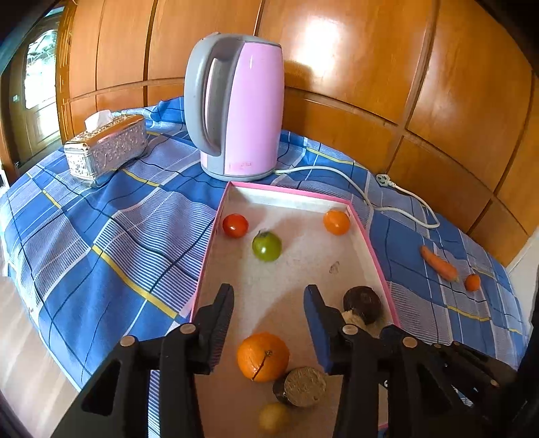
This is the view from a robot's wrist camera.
1. To grasp the green tomato seen at (267,247), what opening width is needed?
(A) 1.4 cm
(B) 3.3 cm
(C) 2.2 cm
(B) 3.3 cm
2. Next, the distance between the red tomato seen at (235,225) and the pink-rimmed tray seen at (367,243).
(A) 49.4 cm
(B) 34.4 cm
(C) 24.0 cm
(D) 16.7 cm
(D) 16.7 cm
3. Which is closer to the camera if you compare the red tomato seen at (235,225) and the big orange?
(A) the red tomato
(B) the big orange
(B) the big orange
